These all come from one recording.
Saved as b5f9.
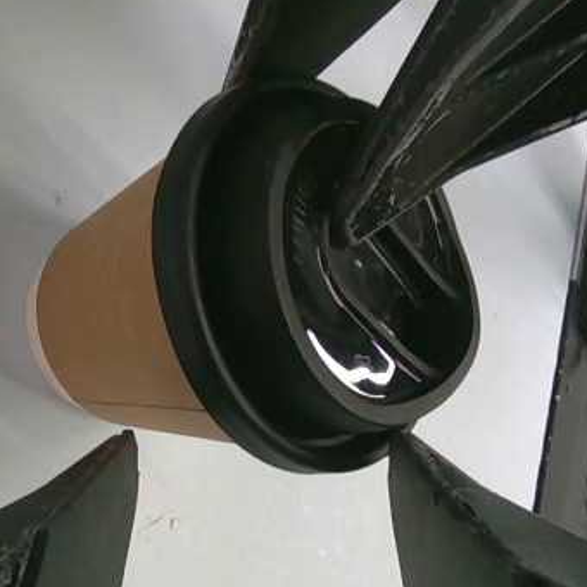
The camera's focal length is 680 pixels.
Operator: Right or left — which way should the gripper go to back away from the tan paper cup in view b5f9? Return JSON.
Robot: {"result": "right"}
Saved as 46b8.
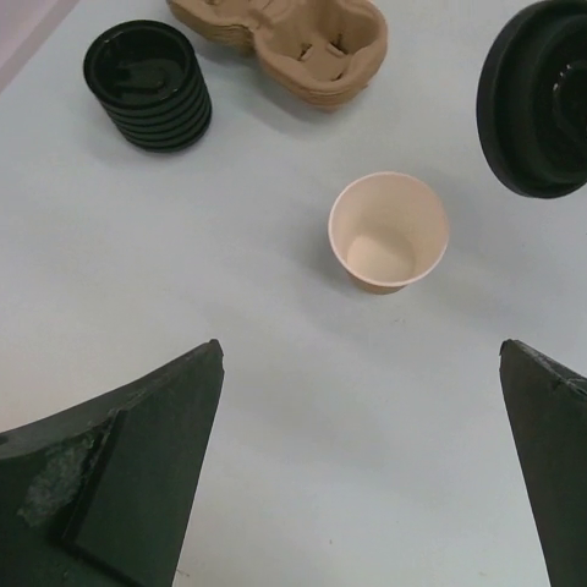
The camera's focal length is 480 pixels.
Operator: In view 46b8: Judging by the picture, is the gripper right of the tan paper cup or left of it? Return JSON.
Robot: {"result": "left"}
